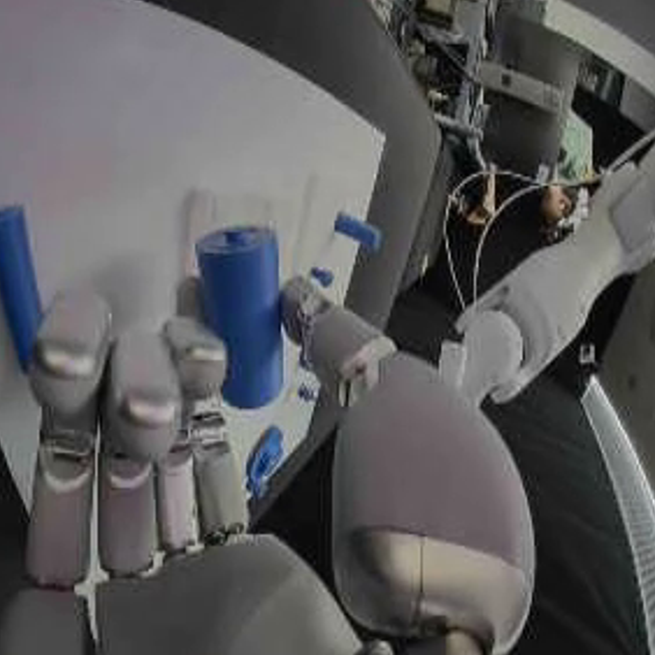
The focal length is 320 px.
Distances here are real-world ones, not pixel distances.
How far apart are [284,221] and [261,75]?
0.089m

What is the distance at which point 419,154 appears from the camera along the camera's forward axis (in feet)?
1.756

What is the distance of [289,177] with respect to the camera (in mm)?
214

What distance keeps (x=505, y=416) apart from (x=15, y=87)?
2.149 metres

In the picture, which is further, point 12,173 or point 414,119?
point 414,119

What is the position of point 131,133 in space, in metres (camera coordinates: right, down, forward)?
(-0.078, -0.068, 0.104)

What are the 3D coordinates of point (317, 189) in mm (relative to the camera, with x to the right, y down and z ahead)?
(-6, -91, 251)

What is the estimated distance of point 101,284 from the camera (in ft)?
0.372

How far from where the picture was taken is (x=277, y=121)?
0.183 meters

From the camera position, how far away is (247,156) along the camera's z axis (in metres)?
0.171

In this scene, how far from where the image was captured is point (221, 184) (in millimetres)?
161

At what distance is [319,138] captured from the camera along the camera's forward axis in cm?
23.2

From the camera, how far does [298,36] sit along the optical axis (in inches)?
6.87

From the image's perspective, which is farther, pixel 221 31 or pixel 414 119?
pixel 414 119

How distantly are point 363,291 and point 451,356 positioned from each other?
6.77 inches

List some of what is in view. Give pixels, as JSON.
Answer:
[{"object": "blue cylinder", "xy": [240, 312]}]

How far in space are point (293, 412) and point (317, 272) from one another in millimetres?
180
